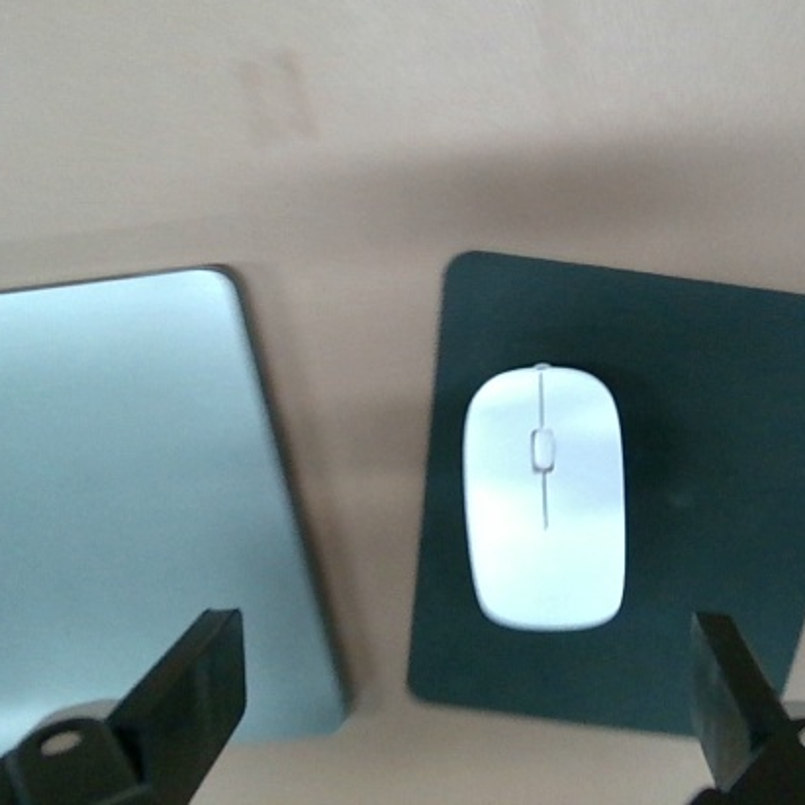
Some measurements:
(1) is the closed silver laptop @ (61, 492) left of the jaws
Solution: yes
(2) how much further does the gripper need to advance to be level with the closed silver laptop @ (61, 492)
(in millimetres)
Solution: 129 mm
